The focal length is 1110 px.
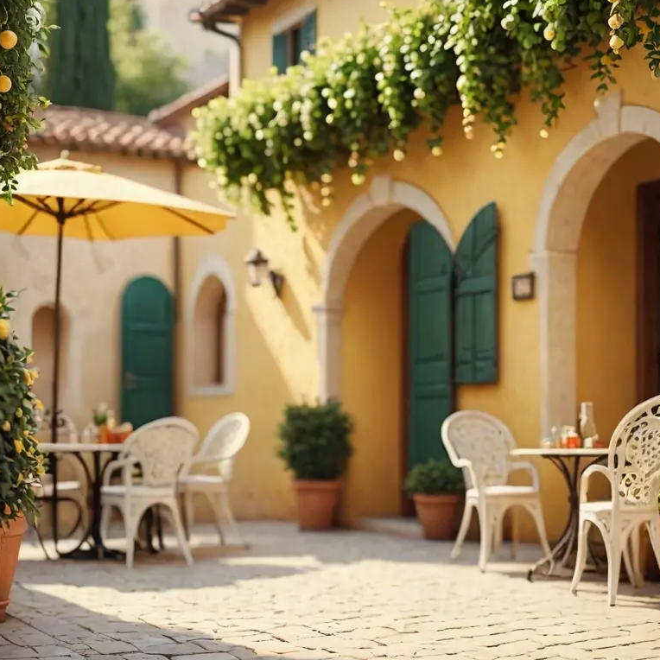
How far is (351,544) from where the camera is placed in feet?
27.9

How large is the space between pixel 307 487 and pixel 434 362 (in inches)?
60.7

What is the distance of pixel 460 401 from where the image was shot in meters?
8.72

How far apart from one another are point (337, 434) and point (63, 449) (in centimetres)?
309

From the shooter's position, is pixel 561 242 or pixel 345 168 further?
pixel 345 168

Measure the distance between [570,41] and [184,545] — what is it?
404 centimetres

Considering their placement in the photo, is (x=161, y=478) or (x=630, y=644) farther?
(x=161, y=478)

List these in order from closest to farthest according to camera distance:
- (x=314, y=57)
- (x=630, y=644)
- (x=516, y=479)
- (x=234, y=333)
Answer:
(x=630, y=644) < (x=516, y=479) < (x=314, y=57) < (x=234, y=333)

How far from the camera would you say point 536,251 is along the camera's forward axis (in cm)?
783

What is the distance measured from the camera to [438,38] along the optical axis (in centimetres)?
787

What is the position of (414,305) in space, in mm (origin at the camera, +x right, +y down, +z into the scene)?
(733, -213, 9742)

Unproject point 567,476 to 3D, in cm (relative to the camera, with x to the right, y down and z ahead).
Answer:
(138, 85, 650)

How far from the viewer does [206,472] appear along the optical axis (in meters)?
11.8

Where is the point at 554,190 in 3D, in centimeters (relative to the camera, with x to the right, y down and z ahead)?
(152, -95, 766)

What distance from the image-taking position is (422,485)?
866 cm

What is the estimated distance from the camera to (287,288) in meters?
10.8

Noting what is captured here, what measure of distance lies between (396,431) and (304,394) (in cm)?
93

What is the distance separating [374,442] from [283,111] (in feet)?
10.1

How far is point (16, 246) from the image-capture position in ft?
38.4

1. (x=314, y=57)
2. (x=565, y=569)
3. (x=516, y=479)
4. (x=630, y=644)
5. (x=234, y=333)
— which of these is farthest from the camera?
(x=234, y=333)

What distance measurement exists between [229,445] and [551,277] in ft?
8.46

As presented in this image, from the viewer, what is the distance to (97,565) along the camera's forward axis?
725cm

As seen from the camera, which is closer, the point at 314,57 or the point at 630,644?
the point at 630,644
